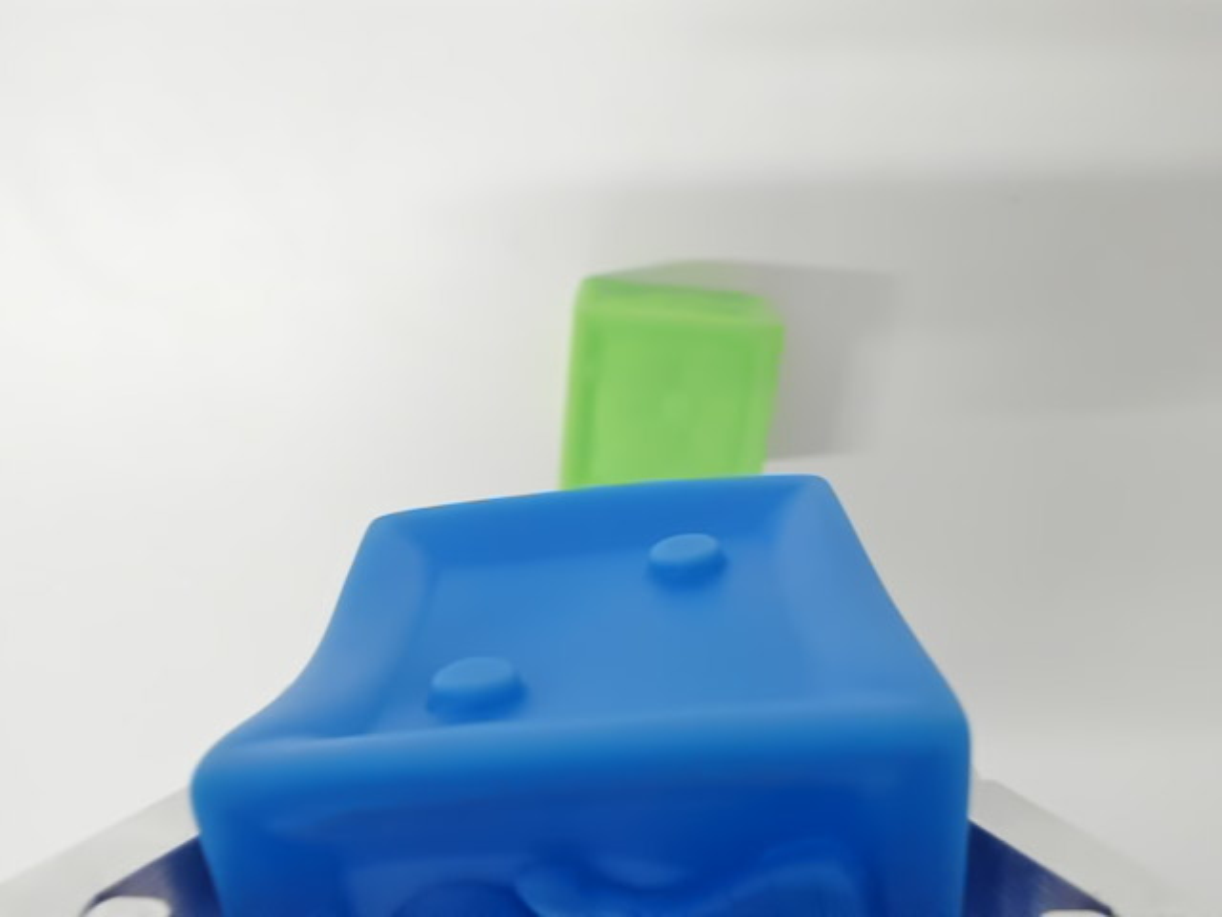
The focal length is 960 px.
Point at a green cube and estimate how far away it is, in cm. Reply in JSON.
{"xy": [673, 373], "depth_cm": 24.5}
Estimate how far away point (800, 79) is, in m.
0.274
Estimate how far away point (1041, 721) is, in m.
0.331
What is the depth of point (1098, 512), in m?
0.310
